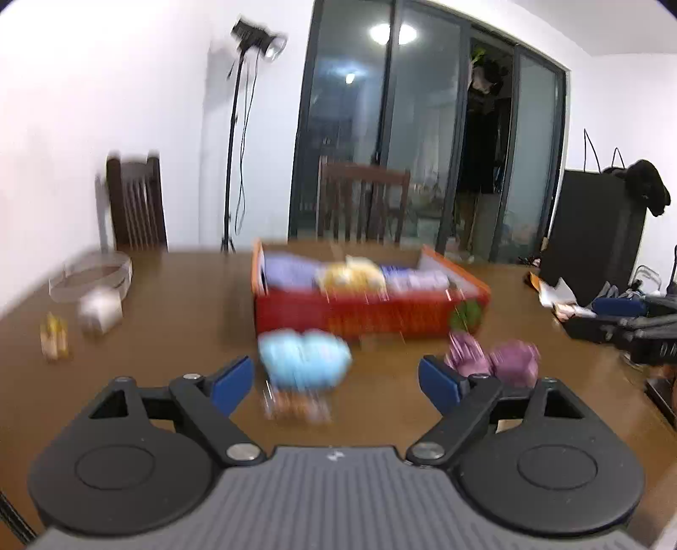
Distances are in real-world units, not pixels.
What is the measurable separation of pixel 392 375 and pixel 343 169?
110.9cm

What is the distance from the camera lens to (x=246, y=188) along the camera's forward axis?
1.845 m

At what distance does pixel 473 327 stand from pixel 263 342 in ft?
0.976

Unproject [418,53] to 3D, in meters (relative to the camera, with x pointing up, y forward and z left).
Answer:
(1.637, 1.776, -0.583)

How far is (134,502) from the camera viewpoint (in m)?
0.037

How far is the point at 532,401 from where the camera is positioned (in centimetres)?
7.2

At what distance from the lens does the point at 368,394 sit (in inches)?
12.12

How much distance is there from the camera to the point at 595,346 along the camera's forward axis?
1.388 ft

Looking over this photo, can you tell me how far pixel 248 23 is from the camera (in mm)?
1240

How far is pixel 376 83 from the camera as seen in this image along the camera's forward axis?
1848 mm

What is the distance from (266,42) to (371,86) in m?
0.832

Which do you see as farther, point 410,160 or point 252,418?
point 410,160

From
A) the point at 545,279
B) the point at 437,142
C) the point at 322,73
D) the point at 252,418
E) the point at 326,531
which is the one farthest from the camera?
the point at 437,142

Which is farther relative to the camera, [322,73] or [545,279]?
[322,73]

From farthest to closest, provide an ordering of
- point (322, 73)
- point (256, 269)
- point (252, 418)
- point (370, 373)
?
1. point (322, 73)
2. point (256, 269)
3. point (370, 373)
4. point (252, 418)

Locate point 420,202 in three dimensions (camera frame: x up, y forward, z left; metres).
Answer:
(0.595, 2.233, -0.618)

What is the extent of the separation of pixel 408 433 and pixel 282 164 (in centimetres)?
185.9

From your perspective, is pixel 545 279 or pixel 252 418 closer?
pixel 252 418

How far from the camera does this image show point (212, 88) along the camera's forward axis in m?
1.546

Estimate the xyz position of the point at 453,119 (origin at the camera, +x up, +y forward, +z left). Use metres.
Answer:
(1.207, 2.001, -0.858)

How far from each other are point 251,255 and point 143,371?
0.422m

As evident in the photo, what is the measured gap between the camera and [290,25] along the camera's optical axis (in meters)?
1.493

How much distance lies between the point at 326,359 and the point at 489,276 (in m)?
0.582
